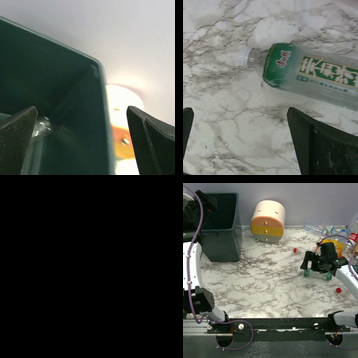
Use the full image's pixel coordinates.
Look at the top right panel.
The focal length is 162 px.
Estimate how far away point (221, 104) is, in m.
0.318
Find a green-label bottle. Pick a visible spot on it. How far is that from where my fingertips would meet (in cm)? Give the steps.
Where the fingertips would meet: pixel (238, 110), depth ≈ 14.9 cm
Green-label bottle: pixel (329, 77), depth ≈ 18.5 cm
Forward = object depth - fingertip depth = 18.5 - 14.9 = 3.6 cm
Right of the fingertips ≈ 10.2 cm
Down from the fingertips ≈ -3.4 cm
Total distance = √(forward² + right² + down²) = √(3.6² + 10.2² + (-3.4)²) = 11.3 cm
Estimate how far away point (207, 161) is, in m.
0.368
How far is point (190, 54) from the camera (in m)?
0.313
